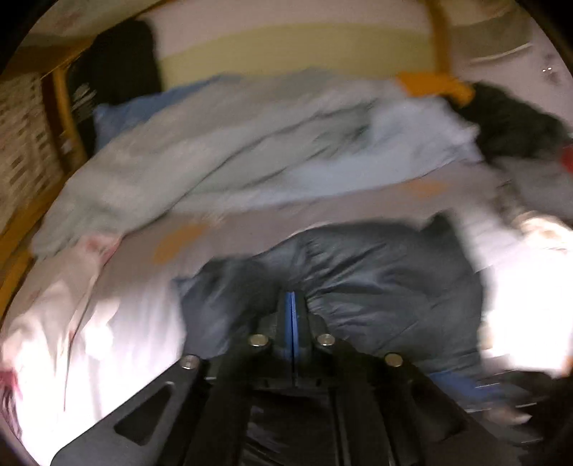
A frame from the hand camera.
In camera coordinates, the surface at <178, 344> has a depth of 26 cm.
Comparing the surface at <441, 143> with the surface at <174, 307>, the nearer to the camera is the surface at <174, 307>.
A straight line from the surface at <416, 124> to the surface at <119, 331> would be 88 cm long.
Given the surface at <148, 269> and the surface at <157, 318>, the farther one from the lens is the surface at <148, 269>.
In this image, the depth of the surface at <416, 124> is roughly 51 cm.
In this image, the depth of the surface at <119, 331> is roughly 27 cm.
